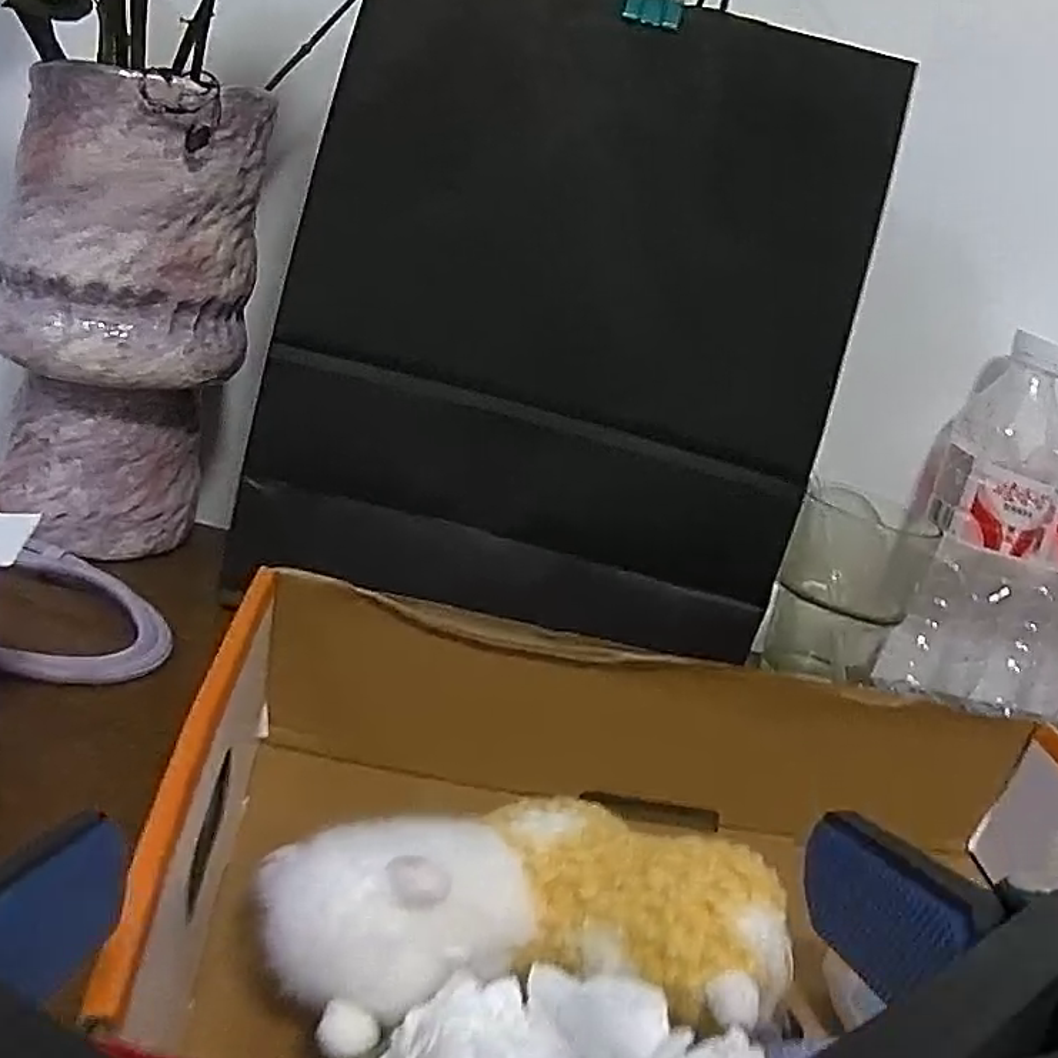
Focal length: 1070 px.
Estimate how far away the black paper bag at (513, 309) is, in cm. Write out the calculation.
True span ≈ 25.1 cm
Edge pixels: (292, 251), (833, 394)
Span in pixels = sqrt((833 - 292)^2 + (394 - 251)^2) = 560 px
Depth = focal length * true span / span in pixels = 1070 * 25.1 / 560 = 48.0 cm
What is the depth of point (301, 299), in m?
0.466
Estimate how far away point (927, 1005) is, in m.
0.073
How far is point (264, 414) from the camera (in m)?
0.482
